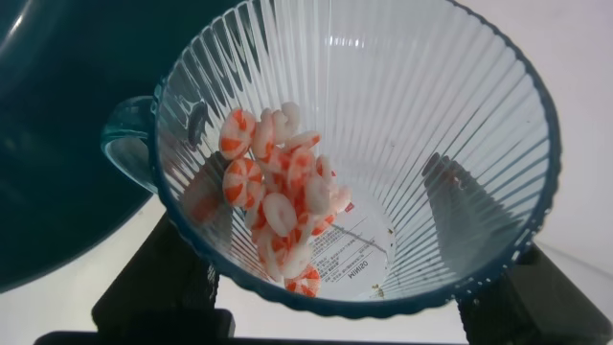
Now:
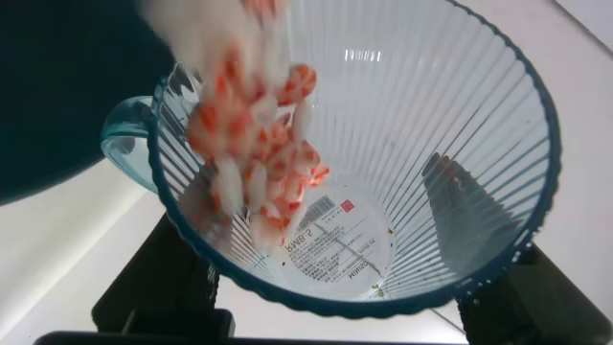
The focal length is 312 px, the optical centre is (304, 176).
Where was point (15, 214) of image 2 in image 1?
[99, 281]
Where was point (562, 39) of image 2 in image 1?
out of view
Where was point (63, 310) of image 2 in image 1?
out of view
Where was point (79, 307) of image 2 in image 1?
out of view
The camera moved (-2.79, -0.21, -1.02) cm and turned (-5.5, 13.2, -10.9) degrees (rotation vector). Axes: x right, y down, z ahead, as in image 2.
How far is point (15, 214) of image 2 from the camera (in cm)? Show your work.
In image 1: (99, 281)
Lens distortion: small
Without the rotation = (99, 281) rotated by (5.5, -13.2, 10.9) degrees = (-35, 212)
Shift in x = -35 − 15 = -50 px
Pixels from centre = -35 − 304 = -339 px
Depth = (focal length × move right − pixels from centre × move ahead) / shift = (312 × (-2.79) − (-339) × (-1.02)) / (-50) = (-870.48 − 345.78) / (-50) = -1216.26 / (-50) = 24.3 cm
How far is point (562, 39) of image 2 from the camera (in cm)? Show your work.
In image 1: out of view, so can't triangulate
Depth ≈ 42.9 cm
